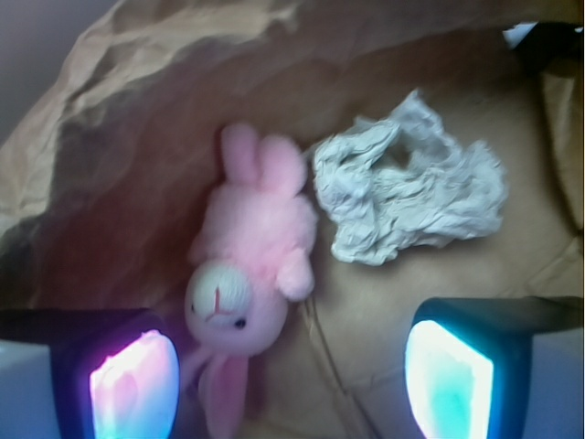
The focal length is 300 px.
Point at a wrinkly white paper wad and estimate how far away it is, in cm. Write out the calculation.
Location: (408, 193)
Endpoints: (391, 113), (427, 245)
Size in pixels = sqrt((427 - 391)**2 + (245 - 113)**2) = 137 px
True size ~ 4.8 cm
Depth = focal length * true size / size in pixels = 300 * 4.8 / 137 = 10.5 cm
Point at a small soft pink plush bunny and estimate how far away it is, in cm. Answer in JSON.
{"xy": [249, 275], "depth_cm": 9.5}
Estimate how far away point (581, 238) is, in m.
0.102
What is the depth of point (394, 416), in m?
0.105
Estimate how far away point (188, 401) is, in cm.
12.6
